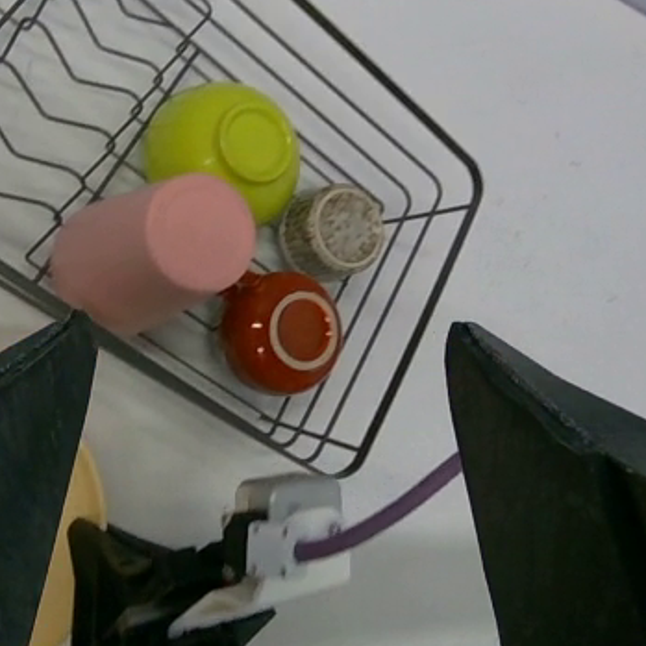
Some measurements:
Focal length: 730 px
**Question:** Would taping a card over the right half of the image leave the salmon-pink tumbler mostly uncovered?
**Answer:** yes

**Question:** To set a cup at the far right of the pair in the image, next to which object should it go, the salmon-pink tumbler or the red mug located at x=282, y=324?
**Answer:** the red mug

